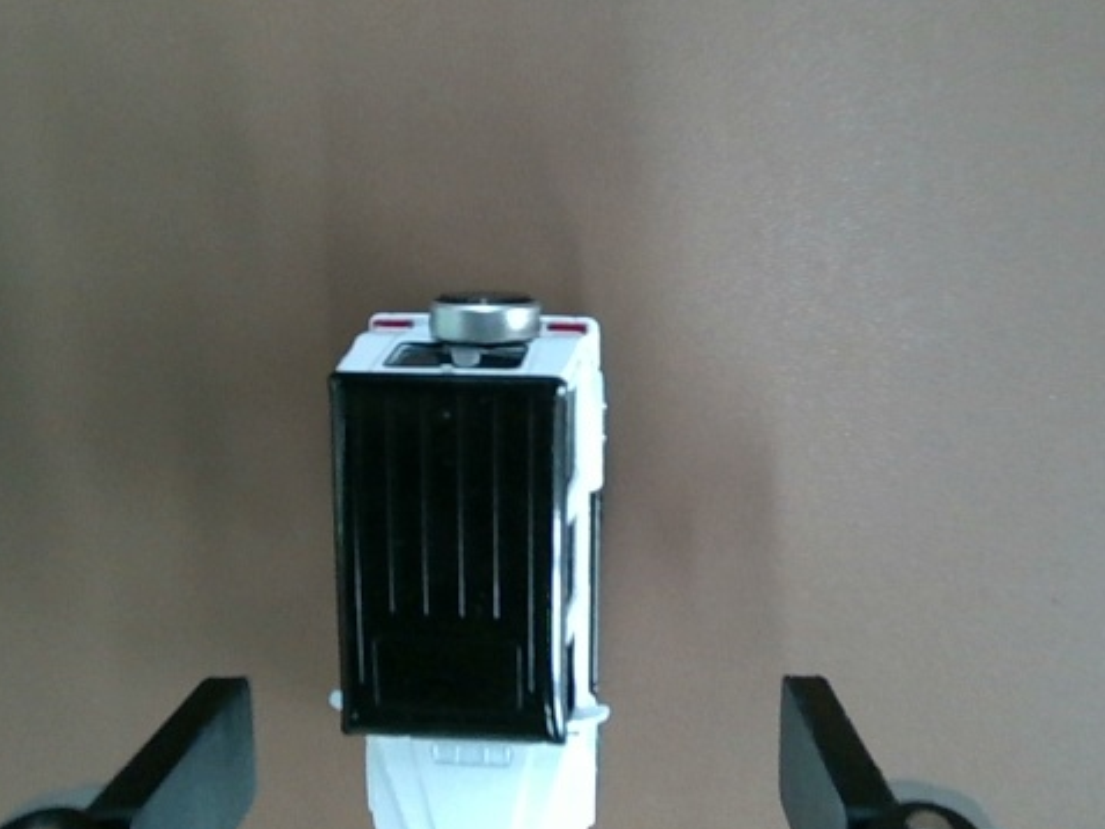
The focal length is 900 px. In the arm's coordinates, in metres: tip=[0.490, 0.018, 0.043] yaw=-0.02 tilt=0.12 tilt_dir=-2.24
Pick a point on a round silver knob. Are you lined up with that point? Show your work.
Round silver knob: at (485, 323)
Spot straight below the gripper: (518, 694)
Offset right in the picture ≈ -0.005 m
Offset up in the picture ≈ 0.067 m
Picture right, in the arm's axes = (cos(yaw), sin(yaw)) = (cos(-0.02), sin(-0.02)) = (1.000, -0.020)
Picture up, in the arm's axes = (-sin(yaw), cos(yaw)) = (0.020, 1.000)
Move = offset right · picture right + offset up · picture up = -0.005 · (1.000, -0.020) + 0.067 · (0.020, 1.000) = (-0.004, 0.067) m
Goal = tip + move = (0.490, 0.018) + (-0.004, 0.067) = (0.486, 0.085) m
Distance to move = √((-0.004)² + 0.067²) = 0.067 m
Lined up (within 0.02 m)? 0.067 ≥ 0.02, so no
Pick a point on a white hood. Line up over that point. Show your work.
White hood: at (476, 809)
Spot straight below the gripper: (518, 694)
Offset right in the picture ≈ -0.009 m
Offset up in the picture ≈ -0.026 m
Picture right, in the arm's axes = (cos(yaw), sin(yaw)) = (cos(-0.02), sin(-0.02)) = (1.000, -0.020)
Picture up, in the arm's axes = (-sin(yaw), cos(yaw)) = (0.020, 1.000)
Move = offset right · picture right + offset up · picture up = -0.009 · (1.000, -0.020) + (-0.026) · (0.020, 1.000) = (-0.010, -0.026) m
Goal = tip + move = (0.490, 0.018) + (-0.010, -0.026) = (0.480, -0.008) m
Distance to move = √((-0.010)² + (-0.026)²) = 0.028 m
Lined up before the move (within 0.02 m)? 0.028 ≥ 0.02, so no
